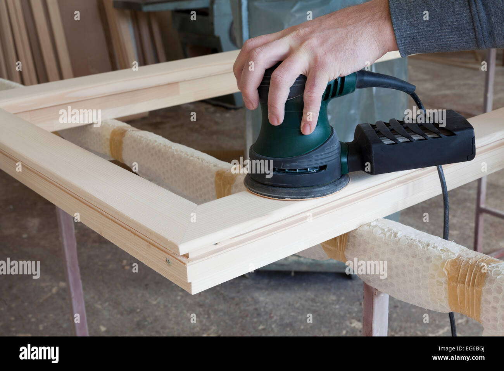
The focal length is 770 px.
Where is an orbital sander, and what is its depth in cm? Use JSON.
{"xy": [361, 154], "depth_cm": 92.6}
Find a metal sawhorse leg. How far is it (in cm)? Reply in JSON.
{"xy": [72, 271], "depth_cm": 146.3}
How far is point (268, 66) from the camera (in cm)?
86.9
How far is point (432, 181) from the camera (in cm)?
100.4
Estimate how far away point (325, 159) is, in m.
0.902
